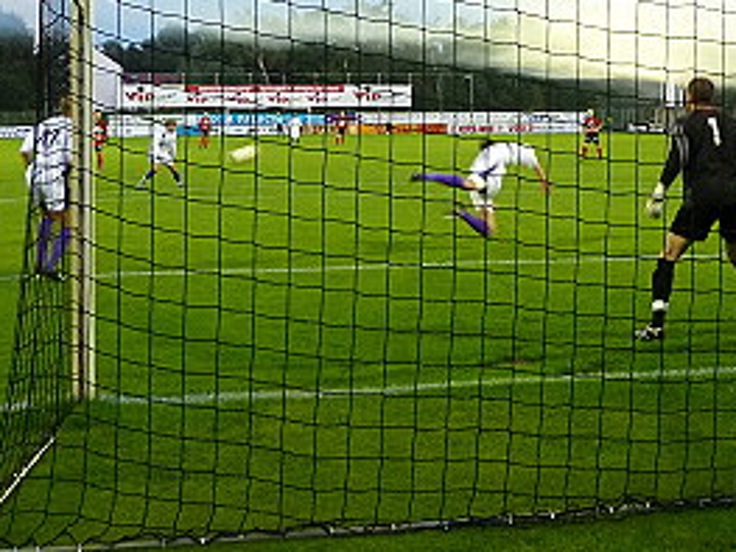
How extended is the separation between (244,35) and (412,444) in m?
2.25

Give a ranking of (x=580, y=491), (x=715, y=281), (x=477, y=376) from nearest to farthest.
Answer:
(x=580, y=491)
(x=477, y=376)
(x=715, y=281)

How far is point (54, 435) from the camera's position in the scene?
6.70m

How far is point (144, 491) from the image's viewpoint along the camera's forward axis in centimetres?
575

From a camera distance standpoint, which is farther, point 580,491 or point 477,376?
point 477,376

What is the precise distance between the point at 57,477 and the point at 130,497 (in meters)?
0.48

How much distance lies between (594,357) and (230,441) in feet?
9.24

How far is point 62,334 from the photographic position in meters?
7.27

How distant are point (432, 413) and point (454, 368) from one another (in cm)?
113

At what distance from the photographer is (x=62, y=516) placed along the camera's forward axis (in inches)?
214

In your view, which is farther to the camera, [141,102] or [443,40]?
[141,102]

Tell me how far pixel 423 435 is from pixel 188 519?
1.48m

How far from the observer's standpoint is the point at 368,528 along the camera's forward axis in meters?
5.04

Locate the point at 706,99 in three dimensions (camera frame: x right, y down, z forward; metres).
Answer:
(2.53, -1.31, 8.91)

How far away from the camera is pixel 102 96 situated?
7.74m

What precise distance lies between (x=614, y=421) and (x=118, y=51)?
3581 mm

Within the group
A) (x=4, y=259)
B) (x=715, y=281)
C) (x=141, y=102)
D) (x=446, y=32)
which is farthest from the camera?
(x=4, y=259)

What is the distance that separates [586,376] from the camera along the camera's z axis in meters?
7.64

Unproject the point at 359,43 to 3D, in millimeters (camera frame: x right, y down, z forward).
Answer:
(-48, -1258, 6647)

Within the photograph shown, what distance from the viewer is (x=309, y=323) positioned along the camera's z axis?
973 centimetres

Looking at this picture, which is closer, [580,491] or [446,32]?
[580,491]

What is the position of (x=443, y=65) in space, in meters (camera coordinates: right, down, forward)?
(0.45, -1.25, 7.29)

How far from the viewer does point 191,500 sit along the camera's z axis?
18.4 ft
